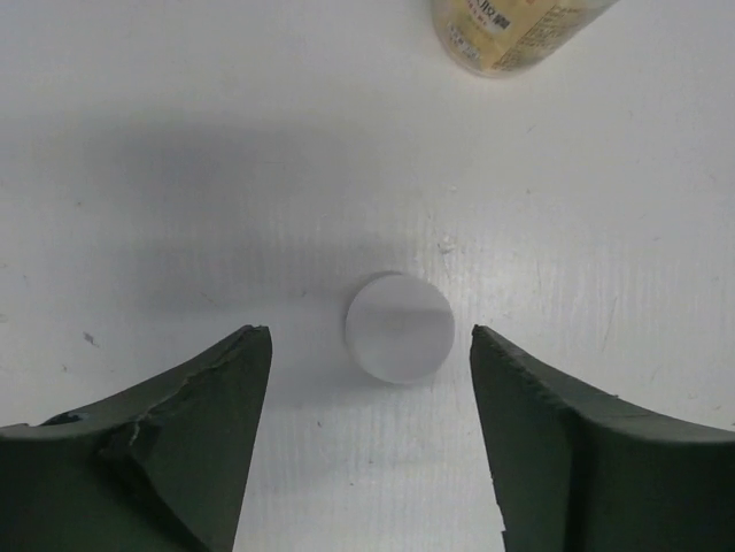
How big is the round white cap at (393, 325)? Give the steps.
True size: about 4.4 cm
Opposite edges: (350, 304), (448, 353)
Size in the image = sqrt((448 - 350)^2 + (353 - 304)^2) = 110 px
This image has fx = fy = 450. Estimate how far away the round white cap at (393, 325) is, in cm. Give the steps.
Distance = focal length * true size / size in the image = 450 * 4.4 / 110 = 18.0 cm
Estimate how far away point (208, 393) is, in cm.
9.7
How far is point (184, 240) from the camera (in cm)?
16.2
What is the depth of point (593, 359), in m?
0.19
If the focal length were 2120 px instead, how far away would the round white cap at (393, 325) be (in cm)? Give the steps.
Distance = focal length * true size / size in the image = 2120 * 4.4 / 110 = 84.8 cm
